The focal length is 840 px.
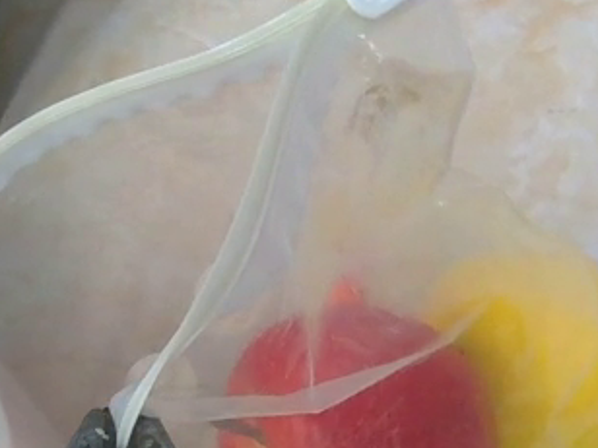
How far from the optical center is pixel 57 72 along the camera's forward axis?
55.2cm

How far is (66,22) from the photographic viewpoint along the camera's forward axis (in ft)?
1.871

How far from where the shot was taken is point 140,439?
123 mm

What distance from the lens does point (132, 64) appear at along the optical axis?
0.534 metres

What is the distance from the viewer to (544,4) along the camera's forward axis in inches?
18.25

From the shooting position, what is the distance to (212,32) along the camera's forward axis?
0.525m

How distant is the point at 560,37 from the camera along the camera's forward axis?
45.1 centimetres
